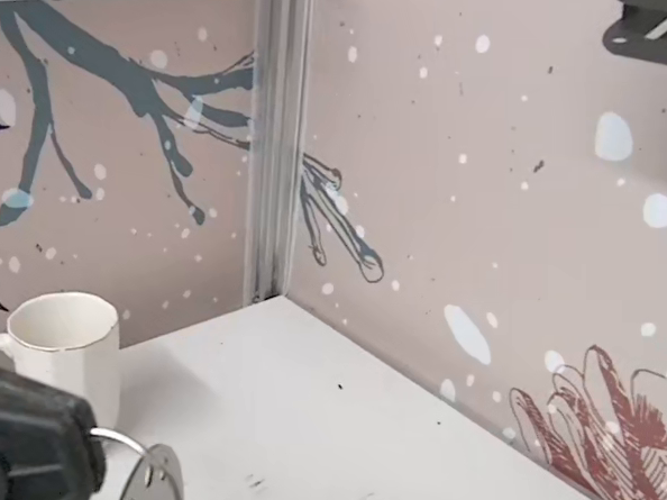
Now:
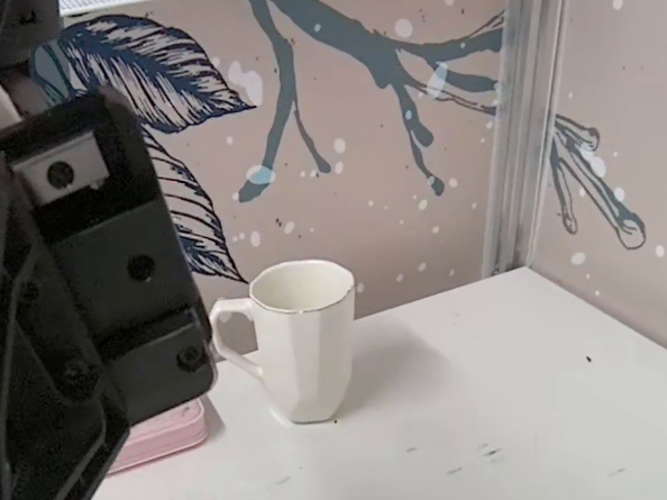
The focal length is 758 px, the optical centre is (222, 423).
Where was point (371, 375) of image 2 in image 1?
[139, 406]
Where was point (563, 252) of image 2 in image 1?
[314, 282]
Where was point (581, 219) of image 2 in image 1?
[328, 253]
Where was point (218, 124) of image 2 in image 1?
out of view
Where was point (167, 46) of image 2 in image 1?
out of view
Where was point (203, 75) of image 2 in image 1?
out of view
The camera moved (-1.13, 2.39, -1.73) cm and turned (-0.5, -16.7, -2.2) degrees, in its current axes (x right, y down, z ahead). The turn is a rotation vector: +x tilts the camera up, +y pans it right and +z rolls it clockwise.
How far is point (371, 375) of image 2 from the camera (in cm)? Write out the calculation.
Same point in image 1: (139, 406)
Lens distortion: small
Without the rotation = (139, 406) rotated by (0.5, 16.7, 2.2) degrees = (363, 400)
Parallax in y = 400 - 375 = 25 px
Pixels from centre = 400 - 423 = -23 px
Depth = (focal length * move down - pixels from centre * move ahead) / parallax = (758 * 2.39 - (-23) * (-1.73)) / 25 = (1811.62 - 39.79) / 25 = 1771.83 / 25 = 70.9 cm
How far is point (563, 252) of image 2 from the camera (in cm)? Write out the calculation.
Same point in image 1: (314, 282)
Lens distortion: small, but non-square pixels can throw off triangulation
Depth by eye ~ 82.4 cm
